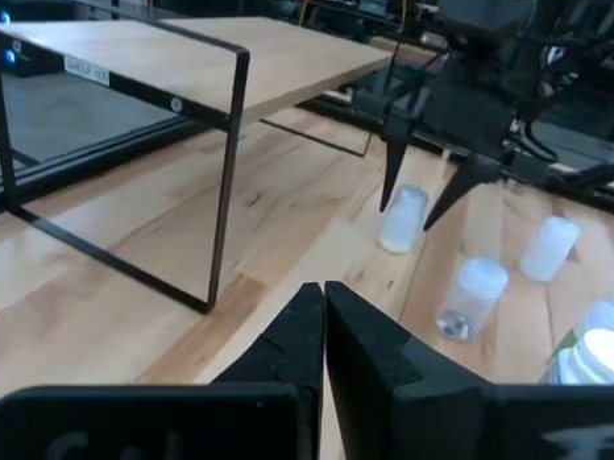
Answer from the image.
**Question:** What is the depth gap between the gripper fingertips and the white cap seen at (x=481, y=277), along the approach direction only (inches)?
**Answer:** Approximately 7.2 inches

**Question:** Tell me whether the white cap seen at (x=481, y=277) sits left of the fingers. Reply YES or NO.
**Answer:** NO

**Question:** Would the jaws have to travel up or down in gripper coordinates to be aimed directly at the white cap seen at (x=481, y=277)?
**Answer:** Down

